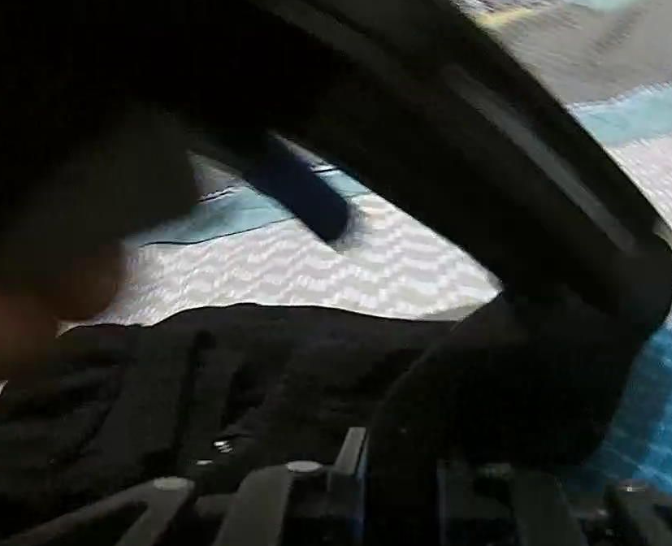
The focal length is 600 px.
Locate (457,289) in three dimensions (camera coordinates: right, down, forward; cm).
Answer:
(8.5, 1.1, 42.2)

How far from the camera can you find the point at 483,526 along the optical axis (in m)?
0.082

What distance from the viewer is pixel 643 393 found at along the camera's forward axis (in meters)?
0.262

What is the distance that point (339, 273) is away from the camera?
51.1 cm

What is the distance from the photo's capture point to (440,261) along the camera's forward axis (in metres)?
0.473

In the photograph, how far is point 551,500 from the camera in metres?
0.079

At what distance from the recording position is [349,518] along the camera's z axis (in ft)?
0.286

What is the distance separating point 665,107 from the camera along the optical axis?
0.597 m

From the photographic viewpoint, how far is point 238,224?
714 mm

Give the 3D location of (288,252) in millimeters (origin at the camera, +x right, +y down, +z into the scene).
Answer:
(-47, -20, 594)

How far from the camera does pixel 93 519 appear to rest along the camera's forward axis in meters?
0.078
